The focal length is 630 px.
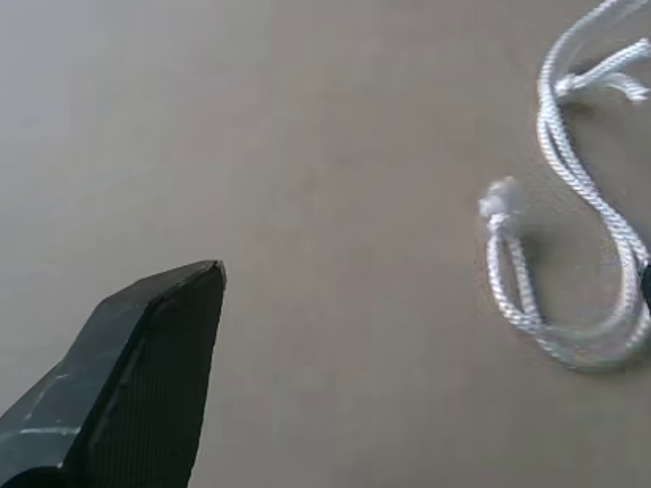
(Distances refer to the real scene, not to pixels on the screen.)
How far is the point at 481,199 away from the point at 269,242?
0.051m

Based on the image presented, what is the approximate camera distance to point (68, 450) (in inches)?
2.28

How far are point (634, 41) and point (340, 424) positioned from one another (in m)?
0.144

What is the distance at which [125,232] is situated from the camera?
137mm

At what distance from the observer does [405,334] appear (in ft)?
0.397

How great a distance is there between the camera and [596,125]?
0.155 meters

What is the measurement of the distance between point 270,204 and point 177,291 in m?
0.064

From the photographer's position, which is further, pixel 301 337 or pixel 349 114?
pixel 349 114

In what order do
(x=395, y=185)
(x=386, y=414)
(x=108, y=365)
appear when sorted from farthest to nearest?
(x=395, y=185) > (x=386, y=414) > (x=108, y=365)

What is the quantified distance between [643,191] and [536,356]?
0.053 m

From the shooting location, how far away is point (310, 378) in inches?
4.20

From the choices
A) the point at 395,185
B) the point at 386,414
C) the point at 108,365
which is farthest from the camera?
the point at 395,185

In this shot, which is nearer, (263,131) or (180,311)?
(180,311)

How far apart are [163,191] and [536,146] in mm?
92

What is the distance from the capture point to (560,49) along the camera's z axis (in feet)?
0.557

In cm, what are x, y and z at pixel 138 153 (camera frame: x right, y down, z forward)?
(-4.5, -2.2, 15.5)

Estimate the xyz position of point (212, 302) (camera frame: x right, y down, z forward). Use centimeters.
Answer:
(-1.6, 0.8, 9.0)

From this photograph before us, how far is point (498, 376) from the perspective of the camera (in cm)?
11.6

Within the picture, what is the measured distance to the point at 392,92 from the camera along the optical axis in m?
0.168

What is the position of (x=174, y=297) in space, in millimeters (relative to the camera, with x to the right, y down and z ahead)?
(-19, 7, 80)

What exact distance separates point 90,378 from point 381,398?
55mm

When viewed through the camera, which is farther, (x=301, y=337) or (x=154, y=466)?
(x=301, y=337)

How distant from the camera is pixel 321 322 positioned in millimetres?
119
